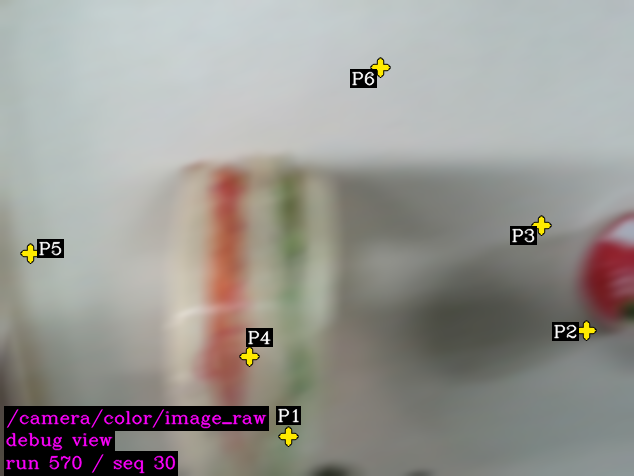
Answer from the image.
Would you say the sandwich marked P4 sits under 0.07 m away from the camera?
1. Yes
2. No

2

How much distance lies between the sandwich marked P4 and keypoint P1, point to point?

0.022 m

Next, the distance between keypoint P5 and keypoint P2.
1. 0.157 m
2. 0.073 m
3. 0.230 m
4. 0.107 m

3

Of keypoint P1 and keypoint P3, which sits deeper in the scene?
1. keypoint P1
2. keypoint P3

2

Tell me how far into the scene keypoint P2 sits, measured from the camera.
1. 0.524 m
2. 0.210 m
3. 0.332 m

2

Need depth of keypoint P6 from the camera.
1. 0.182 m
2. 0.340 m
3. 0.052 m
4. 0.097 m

1

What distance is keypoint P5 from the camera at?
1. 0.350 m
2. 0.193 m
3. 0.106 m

2

